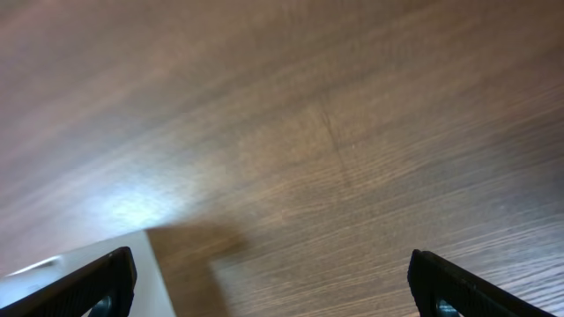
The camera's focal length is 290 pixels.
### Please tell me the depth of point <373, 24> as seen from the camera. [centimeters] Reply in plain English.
Along the camera's viewing axis, point <373, 24> is 28.1 cm out.

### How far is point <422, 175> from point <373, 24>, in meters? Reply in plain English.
Point <422, 175> and point <373, 24> are 0.155 m apart.

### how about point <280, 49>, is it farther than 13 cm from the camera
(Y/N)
Y

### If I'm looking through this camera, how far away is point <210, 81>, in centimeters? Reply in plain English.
In camera coordinates, point <210, 81> has a depth of 31.2 cm.

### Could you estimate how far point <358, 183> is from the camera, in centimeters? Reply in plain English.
The camera is separated from point <358, 183> by 27.5 cm.

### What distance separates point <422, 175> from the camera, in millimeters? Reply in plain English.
In camera coordinates, point <422, 175> has a depth of 264 mm.

